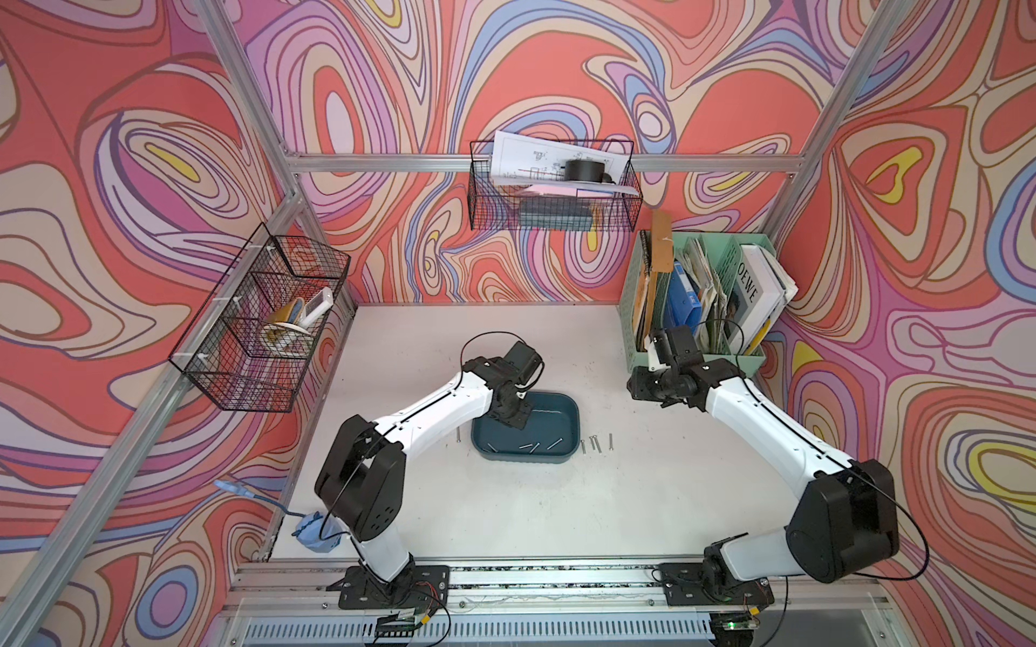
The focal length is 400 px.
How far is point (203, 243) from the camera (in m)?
0.700
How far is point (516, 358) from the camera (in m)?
0.697
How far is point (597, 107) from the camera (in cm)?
85.5
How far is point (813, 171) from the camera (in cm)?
90.6
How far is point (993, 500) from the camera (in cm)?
56.4
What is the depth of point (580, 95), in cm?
83.6
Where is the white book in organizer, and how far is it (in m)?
(763, 291), 0.889 m
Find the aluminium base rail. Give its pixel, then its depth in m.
(264, 599), 0.744 m
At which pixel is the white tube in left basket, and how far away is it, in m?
(323, 300), 0.759 m
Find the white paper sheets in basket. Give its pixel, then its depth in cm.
(527, 165), 88.2 cm
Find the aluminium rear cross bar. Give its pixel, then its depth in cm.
(759, 160), 93.2 cm
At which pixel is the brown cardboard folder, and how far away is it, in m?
(662, 235), 0.891 m
